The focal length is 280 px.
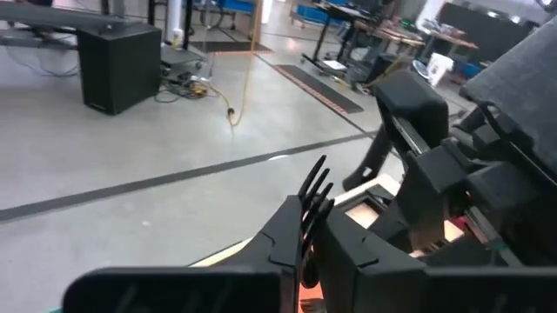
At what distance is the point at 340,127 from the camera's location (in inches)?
121.33

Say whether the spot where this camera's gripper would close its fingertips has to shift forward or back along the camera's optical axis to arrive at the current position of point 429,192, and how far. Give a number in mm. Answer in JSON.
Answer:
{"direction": "forward", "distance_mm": 19}

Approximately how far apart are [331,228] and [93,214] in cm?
165.7

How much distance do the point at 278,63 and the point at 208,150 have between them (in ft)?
8.625

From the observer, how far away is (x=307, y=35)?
5.701 m

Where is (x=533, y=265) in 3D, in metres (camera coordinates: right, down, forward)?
(0.098, 0.041, 0.108)

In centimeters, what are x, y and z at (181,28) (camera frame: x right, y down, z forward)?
(-113.9, -149.8, 320.1)

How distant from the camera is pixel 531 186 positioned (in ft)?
0.358

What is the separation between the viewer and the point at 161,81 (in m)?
2.750

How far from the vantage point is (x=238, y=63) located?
12.554 feet

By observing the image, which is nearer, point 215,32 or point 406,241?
point 406,241

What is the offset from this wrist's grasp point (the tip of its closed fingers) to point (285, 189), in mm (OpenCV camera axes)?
(18, 197, 1870)

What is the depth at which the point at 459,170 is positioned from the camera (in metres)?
0.129

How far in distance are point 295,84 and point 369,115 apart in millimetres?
1044

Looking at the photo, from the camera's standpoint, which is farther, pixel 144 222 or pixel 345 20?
pixel 345 20

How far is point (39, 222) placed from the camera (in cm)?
129.4

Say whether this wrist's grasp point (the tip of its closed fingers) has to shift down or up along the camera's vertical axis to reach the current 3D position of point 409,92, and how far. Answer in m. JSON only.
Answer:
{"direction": "up", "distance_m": 0.056}

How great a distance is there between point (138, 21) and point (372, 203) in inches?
93.75

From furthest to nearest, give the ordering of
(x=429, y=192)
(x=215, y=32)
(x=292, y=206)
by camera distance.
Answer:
1. (x=215, y=32)
2. (x=429, y=192)
3. (x=292, y=206)

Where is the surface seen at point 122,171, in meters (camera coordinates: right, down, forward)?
(-0.959, 0.076, 1.692)

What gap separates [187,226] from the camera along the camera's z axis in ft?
4.953

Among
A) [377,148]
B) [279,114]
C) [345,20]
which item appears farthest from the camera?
[345,20]

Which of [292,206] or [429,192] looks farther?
[429,192]

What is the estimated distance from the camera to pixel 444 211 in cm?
13.5

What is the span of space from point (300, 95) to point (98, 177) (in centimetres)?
248.7

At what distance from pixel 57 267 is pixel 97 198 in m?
0.410

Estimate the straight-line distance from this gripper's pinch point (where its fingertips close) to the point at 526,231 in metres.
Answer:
0.087
